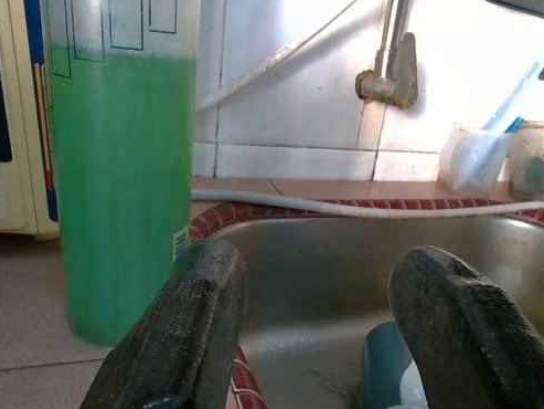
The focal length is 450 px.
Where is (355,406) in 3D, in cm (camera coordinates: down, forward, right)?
(18.2, 39.1, 7.6)

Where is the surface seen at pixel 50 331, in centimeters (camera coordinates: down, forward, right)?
(6.2, 21.9, -10.8)

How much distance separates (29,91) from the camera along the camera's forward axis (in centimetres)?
23.4

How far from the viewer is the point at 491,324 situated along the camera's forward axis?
0.067 meters

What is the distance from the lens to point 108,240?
19.3 cm

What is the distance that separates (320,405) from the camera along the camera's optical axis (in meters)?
0.390

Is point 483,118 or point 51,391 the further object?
point 483,118

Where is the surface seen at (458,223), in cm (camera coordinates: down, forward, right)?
(2.1, 47.6, 20.2)

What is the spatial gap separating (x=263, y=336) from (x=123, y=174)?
11.28 inches

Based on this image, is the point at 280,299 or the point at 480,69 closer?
the point at 280,299

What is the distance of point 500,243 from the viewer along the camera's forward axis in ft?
1.617

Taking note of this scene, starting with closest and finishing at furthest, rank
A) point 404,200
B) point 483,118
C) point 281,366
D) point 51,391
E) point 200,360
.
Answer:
point 200,360 < point 51,391 < point 281,366 < point 404,200 < point 483,118

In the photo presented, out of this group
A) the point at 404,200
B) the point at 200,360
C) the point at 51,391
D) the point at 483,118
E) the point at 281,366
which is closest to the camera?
the point at 200,360

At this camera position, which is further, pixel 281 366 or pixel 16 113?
pixel 281 366

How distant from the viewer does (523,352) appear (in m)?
0.061

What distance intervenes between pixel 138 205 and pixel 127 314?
0.176 ft

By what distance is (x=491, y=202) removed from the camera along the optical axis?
50.7 centimetres

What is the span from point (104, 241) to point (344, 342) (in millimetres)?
331

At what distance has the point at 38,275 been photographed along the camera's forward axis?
10.28 inches

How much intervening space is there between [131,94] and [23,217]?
128 mm

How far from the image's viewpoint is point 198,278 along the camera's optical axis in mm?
80

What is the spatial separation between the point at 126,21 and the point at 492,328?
15.6 centimetres

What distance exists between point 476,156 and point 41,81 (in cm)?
43.4
